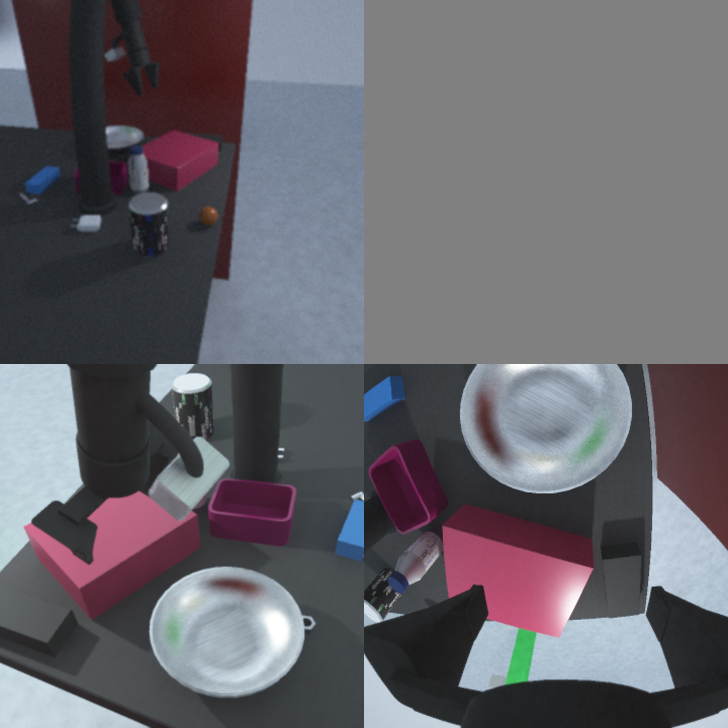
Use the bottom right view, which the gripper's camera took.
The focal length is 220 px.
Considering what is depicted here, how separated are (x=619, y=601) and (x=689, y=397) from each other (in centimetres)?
70.3

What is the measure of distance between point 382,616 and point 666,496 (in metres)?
1.359

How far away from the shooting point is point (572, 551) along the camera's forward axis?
0.270 m

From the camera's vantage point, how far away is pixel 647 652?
2.011m

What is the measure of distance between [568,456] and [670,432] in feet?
2.653

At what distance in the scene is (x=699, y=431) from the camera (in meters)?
0.504

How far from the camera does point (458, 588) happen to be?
30.8 centimetres

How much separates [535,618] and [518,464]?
0.219m

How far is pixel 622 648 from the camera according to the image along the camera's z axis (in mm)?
1994

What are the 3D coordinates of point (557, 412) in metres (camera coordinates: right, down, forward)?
(0.010, -0.152, 0.218)

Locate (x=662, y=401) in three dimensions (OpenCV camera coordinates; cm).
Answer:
(50.0, -64.5, 72.0)

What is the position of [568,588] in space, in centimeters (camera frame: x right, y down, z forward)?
(2.9, 5.4, 27.5)

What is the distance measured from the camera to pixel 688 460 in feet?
2.098

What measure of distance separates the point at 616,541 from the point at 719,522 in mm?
454

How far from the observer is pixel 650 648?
1.961m

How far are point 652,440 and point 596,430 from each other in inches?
38.87

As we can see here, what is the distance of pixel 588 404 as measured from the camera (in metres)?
0.207

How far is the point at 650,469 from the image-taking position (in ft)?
0.784
